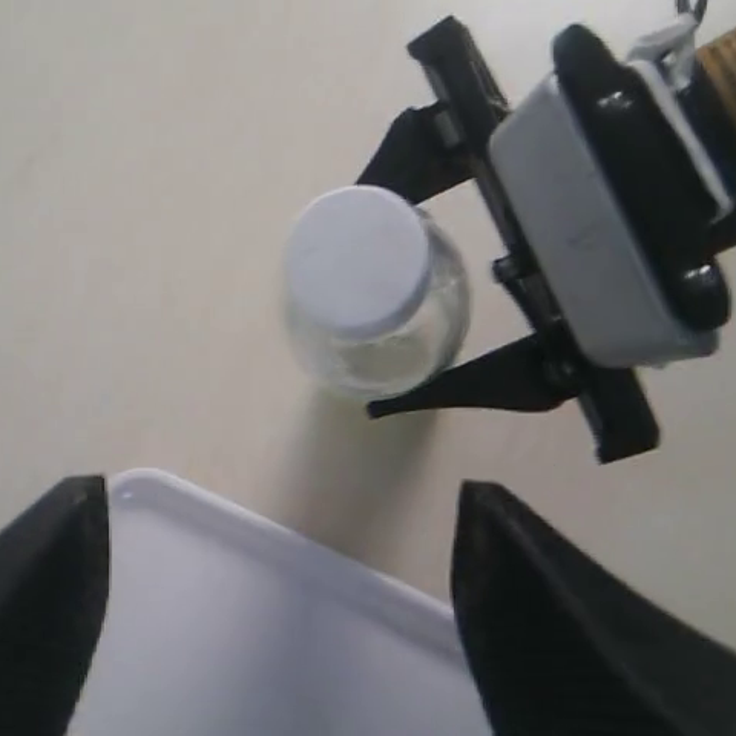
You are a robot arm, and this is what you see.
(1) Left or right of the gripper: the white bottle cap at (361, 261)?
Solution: right
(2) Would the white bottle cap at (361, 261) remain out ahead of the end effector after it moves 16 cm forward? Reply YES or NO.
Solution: NO
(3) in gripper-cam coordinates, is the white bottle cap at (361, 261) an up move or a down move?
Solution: up
